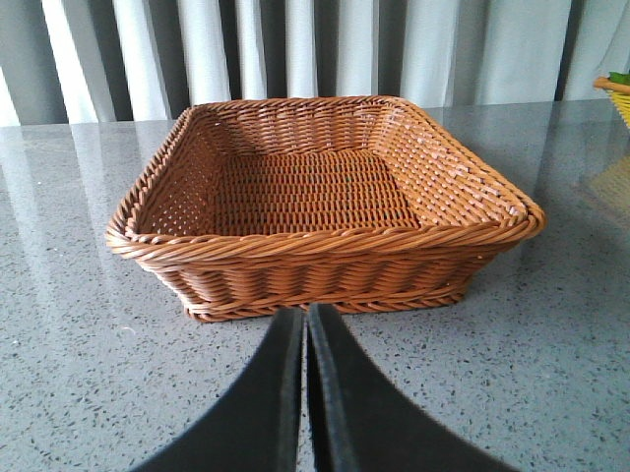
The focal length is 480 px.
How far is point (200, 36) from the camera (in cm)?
69.8
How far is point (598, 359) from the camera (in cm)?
26.3
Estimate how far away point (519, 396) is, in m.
0.241
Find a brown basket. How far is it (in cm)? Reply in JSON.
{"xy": [348, 204], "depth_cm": 42.3}
